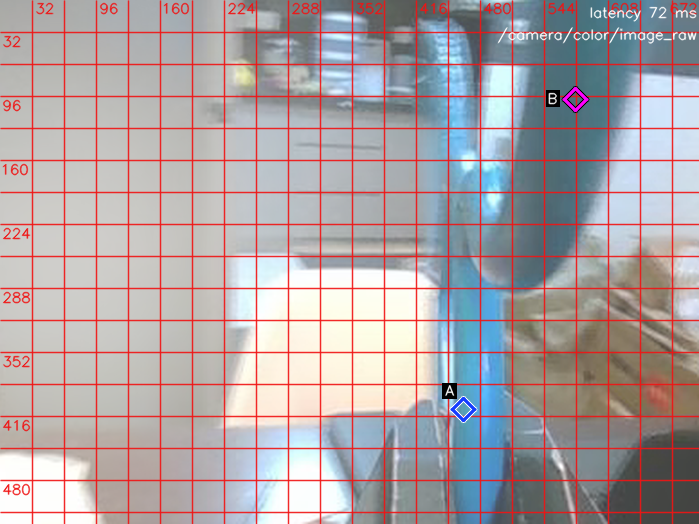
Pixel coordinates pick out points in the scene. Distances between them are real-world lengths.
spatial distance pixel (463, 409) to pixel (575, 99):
3.8 cm.
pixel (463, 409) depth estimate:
8.6 cm.
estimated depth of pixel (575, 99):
6.7 cm.
